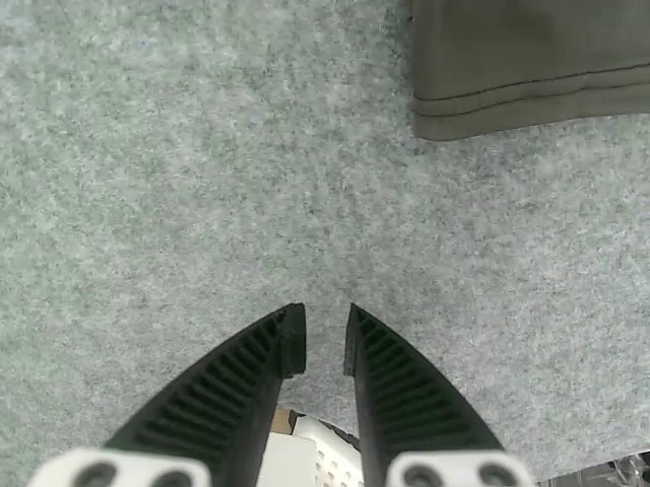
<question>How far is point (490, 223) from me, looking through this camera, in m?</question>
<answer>0.222 m.</answer>
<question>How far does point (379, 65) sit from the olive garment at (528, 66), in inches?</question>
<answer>2.3 in.</answer>
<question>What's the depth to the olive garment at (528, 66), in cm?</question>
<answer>18.0 cm.</answer>
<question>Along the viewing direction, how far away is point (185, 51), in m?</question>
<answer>0.195 m.</answer>
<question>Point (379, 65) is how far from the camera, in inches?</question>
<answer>7.7 in.</answer>
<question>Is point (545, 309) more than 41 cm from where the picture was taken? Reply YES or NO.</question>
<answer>NO.</answer>
